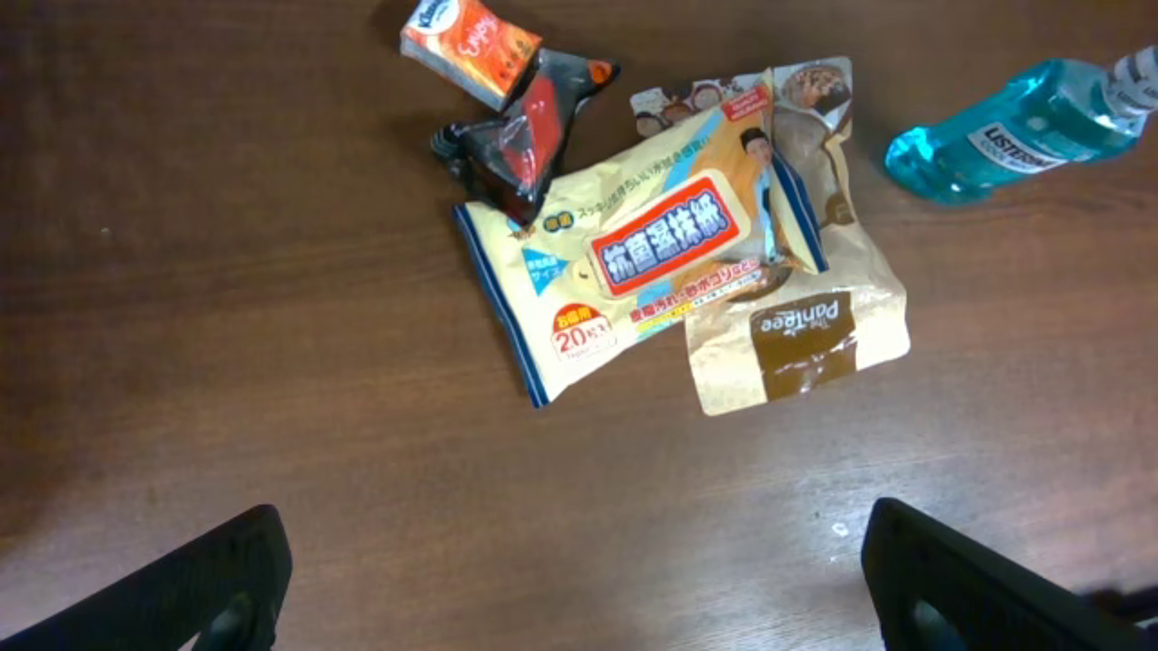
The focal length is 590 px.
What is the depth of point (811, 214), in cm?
36.1
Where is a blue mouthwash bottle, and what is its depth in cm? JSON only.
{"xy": [1068, 114], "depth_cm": 33.0}
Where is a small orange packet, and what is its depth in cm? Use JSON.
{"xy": [464, 44], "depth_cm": 35.7}
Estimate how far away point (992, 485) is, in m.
0.451
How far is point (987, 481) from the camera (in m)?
0.451
